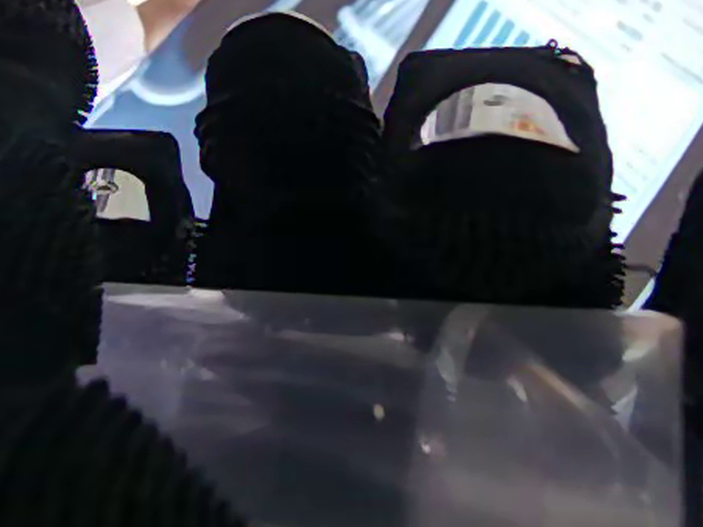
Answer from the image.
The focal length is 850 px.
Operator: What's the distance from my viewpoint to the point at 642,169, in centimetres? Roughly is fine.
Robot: Around 72 cm.
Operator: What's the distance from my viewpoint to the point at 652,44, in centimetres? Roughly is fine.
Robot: Around 76 cm.
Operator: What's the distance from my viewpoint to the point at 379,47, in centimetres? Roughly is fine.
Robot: Around 94 cm.
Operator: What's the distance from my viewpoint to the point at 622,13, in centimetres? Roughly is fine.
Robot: Around 78 cm.
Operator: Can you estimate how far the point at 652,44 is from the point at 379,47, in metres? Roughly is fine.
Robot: Around 0.30 m.
